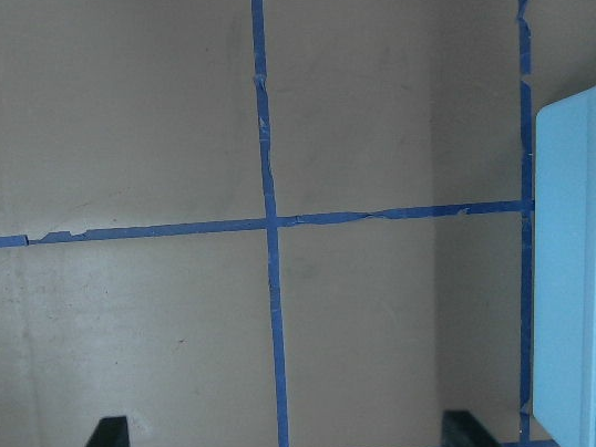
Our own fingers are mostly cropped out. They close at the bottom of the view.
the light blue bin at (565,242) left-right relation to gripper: Right.
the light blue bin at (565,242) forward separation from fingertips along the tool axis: 0.279 metres.
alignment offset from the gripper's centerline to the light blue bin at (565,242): Right 0.259 metres / up 0.025 metres.
